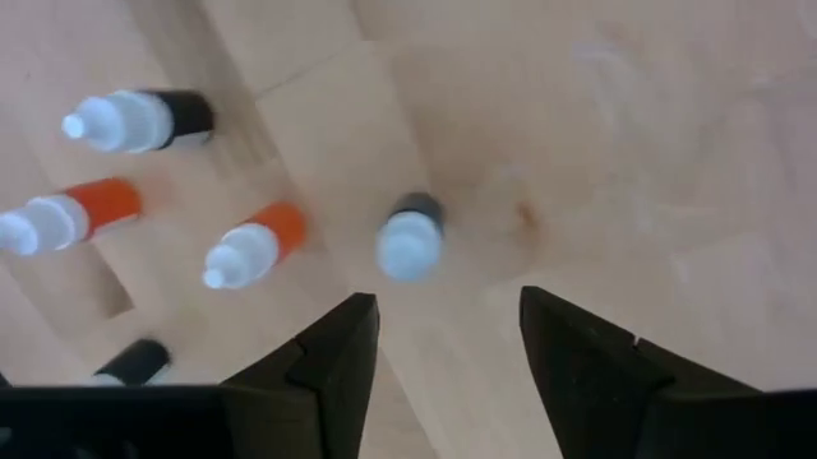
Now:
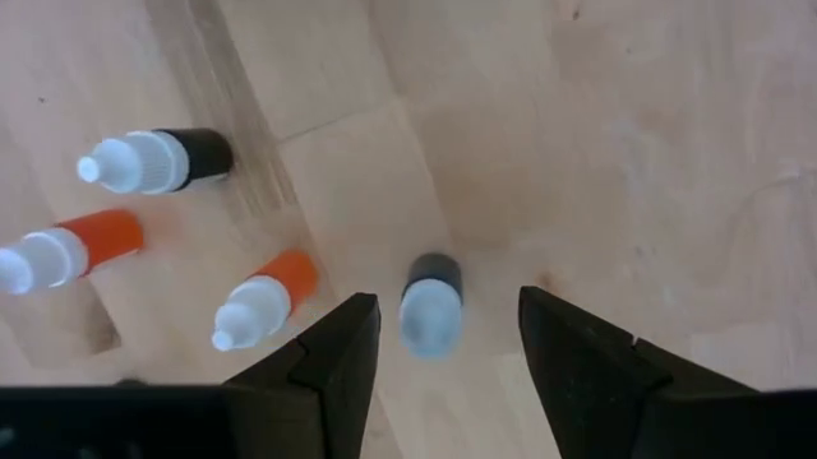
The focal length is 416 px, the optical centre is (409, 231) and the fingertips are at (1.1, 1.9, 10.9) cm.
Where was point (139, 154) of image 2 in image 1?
[120, 110]
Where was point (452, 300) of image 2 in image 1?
[432, 231]
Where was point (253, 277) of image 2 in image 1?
[242, 224]
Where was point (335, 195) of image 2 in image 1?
[314, 144]
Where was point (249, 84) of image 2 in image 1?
[222, 41]
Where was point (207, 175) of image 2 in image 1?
[190, 132]
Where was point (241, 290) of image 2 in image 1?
[231, 235]
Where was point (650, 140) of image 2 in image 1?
[619, 62]
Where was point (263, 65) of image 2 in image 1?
[234, 20]
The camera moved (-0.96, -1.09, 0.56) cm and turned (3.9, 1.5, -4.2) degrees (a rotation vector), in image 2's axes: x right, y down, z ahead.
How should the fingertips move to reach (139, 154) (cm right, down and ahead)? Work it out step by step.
Match in image 1: (120, 110)
Lens distortion: small
With the camera's turn undone = (120, 110) rotated by (-3.9, -1.5, 4.2) degrees = (118, 117)
Disparity in y = 117 - 154 = -37 px
Pixels from centre = 117 - 231 = -114 px
Depth = (focal length · move down - pixels from centre · move ahead) / disparity = (416 · (-1.09) - (-114) · 0.56) / (-37) = (-453.44 - (-63.84)) / (-37) = -389.6 / (-37) = 10.5 cm
Right of the camera = (x - centre x) · depth / focal length = (139 - 409) · 10.5 / 416 = -6.8 cm
Down from the camera = (y - centre y) · depth / focal length = (154 - 231) · 10.5 / 416 = -1.9 cm
Offset = (right, down, depth) - fingertips = (-6.8, -1.9, 10.5) - (1.1, 1.9, 10.9) = (-7.9, -3.8, -0.4) cm
If I closed now, would that point be between the fingertips? no
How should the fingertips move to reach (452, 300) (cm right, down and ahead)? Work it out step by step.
Match in image 1: (432, 231)
Lens distortion: small
With the camera's turn undone = (432, 231) rotated by (-3.9, -1.5, 4.2) degrees = (420, 261)
Disparity in y = 261 - 300 = -39 px
Pixels from centre = 261 - 231 = 30 px
Depth = (focal length · move down - pixels from centre · move ahead) / disparity = (416 · (-1.09) - 30 · 0.56) / (-39) = (-453.44 - 16.8) / (-39) = -470.24 / (-39) = 12.1 cm
Right of the camera = (x - centre x) · depth / focal length = (452 - 409) · 12.1 / 416 = 1.3 cm
Down from the camera = (y - centre y) · depth / focal length = (300 - 231) · 12.1 / 416 = 2.0 cm
Offset = (right, down, depth) - fingertips = (1.3, 2.0, 12.1) - (1.1, 1.9, 10.9) = (0.2, 0.1, 1.2) cm
If I closed now, would that point be between the fingertips? maybe
